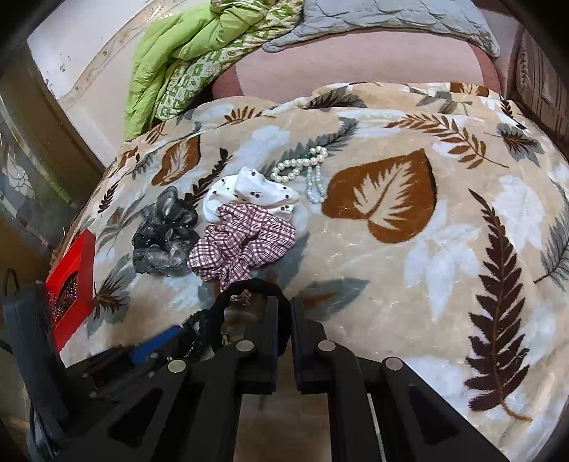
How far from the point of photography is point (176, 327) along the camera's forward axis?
7.10 inches

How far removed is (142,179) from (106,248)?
19.0 centimetres

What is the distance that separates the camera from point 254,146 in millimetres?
332

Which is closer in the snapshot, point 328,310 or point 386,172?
point 328,310

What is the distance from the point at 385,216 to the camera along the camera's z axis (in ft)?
0.636

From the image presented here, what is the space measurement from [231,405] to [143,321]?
0.213 m

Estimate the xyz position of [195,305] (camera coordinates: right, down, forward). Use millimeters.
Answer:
(-85, 59, 200)

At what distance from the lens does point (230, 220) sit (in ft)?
0.603

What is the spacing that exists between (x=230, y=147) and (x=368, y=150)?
234mm

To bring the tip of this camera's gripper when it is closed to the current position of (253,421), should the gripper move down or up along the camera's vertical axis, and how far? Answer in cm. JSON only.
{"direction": "down", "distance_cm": 8.0}

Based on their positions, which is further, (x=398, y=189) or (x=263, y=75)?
(x=263, y=75)

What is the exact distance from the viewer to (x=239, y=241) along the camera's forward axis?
0.591 ft

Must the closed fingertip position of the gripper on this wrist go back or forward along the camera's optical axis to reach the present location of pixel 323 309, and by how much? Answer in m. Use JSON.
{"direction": "forward", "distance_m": 0.023}

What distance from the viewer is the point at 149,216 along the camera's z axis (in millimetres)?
230

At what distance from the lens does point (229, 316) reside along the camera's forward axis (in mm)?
180

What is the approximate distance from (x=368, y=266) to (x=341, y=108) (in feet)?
1.038

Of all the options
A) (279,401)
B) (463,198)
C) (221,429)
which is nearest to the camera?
(221,429)

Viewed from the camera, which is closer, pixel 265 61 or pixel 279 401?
pixel 279 401

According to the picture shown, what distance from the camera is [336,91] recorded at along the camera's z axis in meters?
0.351

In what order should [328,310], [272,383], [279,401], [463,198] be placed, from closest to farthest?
[272,383] → [279,401] → [328,310] → [463,198]

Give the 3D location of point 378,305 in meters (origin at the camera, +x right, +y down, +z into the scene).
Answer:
(0.073, 0.044, 0.146)

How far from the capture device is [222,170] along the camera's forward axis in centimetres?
33.0

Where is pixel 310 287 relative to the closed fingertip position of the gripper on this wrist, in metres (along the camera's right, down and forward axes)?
(0.023, -0.004, 0.038)

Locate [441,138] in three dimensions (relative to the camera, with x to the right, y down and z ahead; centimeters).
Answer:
(23.3, -15.6, 22.3)

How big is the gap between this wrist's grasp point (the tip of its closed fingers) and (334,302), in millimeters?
46

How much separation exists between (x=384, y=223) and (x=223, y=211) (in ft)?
0.489
